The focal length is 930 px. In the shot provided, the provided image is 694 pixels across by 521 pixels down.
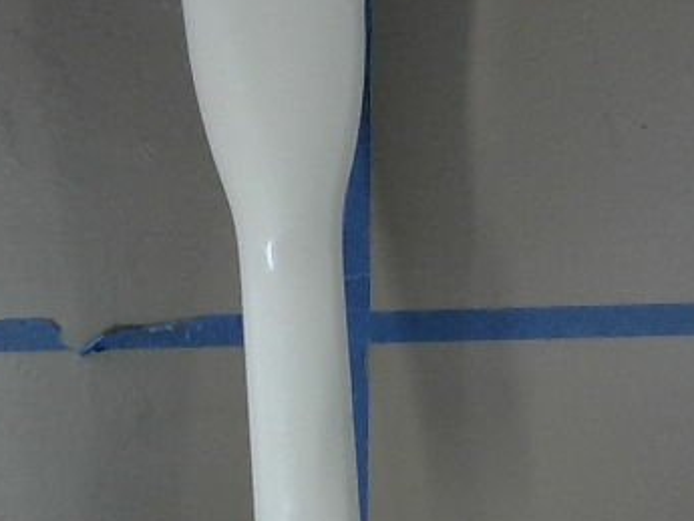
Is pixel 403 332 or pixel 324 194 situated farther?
pixel 403 332

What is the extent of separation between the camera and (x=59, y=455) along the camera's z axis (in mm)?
271

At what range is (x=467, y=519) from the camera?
0.288 meters

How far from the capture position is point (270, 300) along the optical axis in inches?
7.92

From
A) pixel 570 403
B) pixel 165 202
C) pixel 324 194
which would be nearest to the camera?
pixel 324 194

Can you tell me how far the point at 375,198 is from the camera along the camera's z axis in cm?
25.9

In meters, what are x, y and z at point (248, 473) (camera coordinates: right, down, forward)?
(-0.030, 0.064, 0.278)

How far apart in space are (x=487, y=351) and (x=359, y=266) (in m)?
0.046

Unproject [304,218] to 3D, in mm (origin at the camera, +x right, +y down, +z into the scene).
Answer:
(-9, -9, 199)

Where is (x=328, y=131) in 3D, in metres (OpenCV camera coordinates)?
(-0.004, -0.027, 0.196)

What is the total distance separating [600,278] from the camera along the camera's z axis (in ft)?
0.889

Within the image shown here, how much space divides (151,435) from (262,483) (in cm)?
8.0

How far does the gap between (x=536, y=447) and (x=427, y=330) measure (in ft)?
0.168

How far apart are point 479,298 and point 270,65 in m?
0.107

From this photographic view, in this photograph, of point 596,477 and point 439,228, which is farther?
point 596,477

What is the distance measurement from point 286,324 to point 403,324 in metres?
0.075

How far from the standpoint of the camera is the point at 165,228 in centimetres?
25.7

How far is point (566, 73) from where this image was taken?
25.5 cm

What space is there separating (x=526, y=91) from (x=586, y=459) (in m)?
0.113

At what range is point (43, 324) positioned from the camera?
0.261m

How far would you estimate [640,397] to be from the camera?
28.2 cm

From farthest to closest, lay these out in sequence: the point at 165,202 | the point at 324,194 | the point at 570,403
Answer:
1. the point at 570,403
2. the point at 165,202
3. the point at 324,194

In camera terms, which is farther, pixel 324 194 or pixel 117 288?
pixel 117 288
